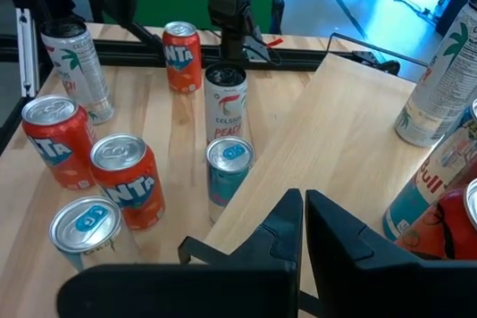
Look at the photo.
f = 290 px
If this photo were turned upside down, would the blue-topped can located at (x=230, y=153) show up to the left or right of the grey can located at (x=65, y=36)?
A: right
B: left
B
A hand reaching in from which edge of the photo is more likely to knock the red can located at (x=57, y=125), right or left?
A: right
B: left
B
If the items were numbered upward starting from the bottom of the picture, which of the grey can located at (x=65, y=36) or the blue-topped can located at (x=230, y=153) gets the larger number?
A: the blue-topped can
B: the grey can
B
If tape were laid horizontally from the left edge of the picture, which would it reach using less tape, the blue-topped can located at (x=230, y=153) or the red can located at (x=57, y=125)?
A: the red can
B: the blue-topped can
A
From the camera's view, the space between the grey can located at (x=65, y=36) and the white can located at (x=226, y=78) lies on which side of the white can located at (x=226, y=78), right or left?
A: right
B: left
B
